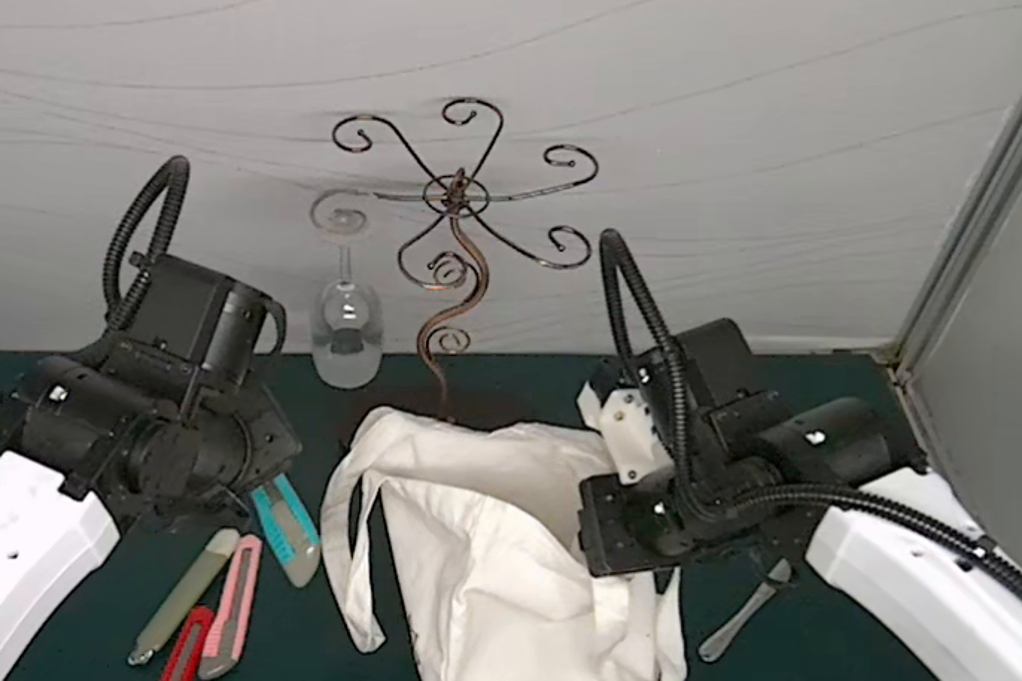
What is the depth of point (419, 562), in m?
0.842
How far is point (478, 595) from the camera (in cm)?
76.7
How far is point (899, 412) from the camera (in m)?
1.208
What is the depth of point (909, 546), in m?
0.520
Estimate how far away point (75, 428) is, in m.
0.511
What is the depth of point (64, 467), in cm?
49.5
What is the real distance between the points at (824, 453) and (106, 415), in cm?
36.2
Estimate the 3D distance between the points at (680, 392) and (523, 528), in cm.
17.1
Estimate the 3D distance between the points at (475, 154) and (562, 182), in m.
0.083
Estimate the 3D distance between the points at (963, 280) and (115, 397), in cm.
101.3
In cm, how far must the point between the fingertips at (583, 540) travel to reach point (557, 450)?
7.1
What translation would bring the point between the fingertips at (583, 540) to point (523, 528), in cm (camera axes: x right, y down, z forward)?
-5.5, -1.3, -6.0
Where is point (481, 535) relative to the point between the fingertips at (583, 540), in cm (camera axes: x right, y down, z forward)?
-8.4, -0.8, -6.2
